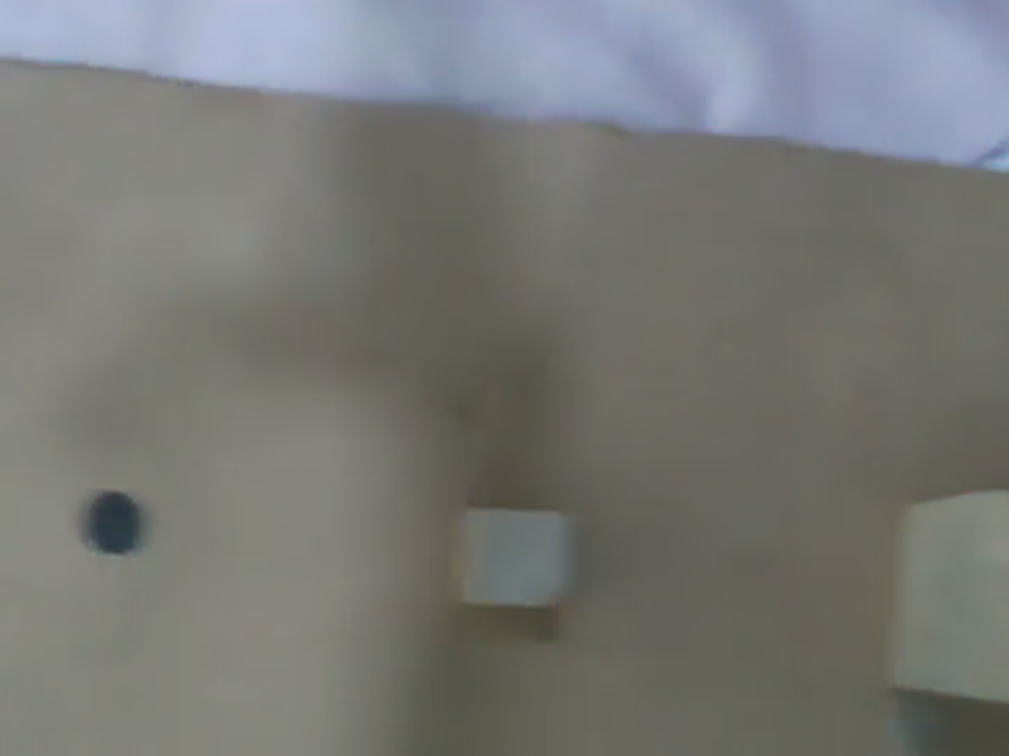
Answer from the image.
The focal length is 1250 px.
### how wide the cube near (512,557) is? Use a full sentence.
The true width of the cube near (512,557) is 1.5 inches.

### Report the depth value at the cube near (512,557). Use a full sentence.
By my estimate, the cube near (512,557) is 15.5 inches from the camera.

